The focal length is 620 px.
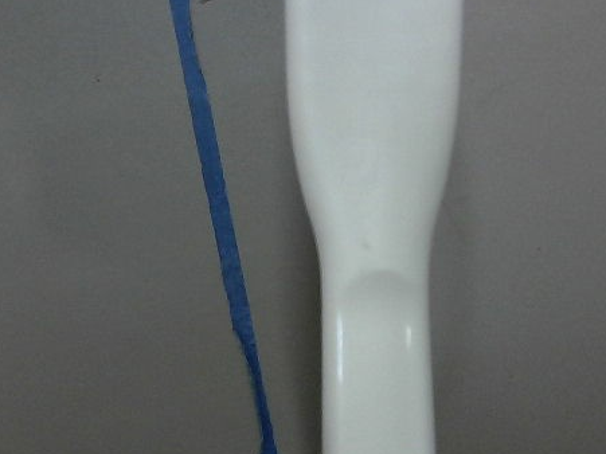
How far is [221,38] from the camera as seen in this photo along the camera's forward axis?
0.294m

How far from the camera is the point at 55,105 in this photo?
29.7 centimetres

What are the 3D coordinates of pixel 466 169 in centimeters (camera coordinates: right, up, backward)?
(7.9, 2.8, -29.9)

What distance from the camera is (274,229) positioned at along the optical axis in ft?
0.987

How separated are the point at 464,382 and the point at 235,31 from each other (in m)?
0.203

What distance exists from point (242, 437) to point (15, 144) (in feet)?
0.586

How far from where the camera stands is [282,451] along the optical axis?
12.15 inches

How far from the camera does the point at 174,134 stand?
0.298 meters

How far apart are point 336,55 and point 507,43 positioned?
0.183m

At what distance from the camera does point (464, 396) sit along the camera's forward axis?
30.7 cm

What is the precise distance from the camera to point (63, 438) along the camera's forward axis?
0.309m

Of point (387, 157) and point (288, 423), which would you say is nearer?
point (387, 157)

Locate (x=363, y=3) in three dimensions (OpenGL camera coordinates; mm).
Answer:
(14, 52, -141)

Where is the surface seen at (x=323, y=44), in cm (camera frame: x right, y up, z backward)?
(0.5, 4.3, -14.4)

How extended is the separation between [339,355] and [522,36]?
216 mm

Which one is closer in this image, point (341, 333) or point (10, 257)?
point (341, 333)

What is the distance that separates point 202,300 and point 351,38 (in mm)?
190

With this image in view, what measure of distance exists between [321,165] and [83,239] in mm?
192

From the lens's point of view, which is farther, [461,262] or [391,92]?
[461,262]

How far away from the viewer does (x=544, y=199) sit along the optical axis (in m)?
0.300

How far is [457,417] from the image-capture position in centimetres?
30.7
